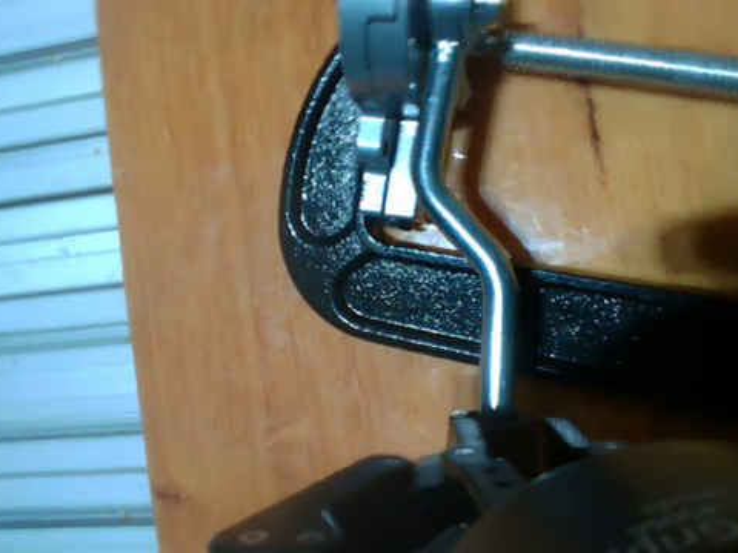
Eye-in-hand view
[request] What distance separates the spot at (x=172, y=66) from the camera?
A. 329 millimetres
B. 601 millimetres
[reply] A
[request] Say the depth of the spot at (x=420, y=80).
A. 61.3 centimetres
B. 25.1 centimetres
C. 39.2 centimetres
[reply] B
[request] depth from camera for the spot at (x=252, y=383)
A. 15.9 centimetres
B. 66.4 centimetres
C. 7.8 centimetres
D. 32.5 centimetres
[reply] D
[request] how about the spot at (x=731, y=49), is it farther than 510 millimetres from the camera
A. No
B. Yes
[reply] A
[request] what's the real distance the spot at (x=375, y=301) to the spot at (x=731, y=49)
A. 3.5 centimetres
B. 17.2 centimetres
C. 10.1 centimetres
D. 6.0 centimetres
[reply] B
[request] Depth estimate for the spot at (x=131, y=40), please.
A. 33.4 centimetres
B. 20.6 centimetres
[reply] A
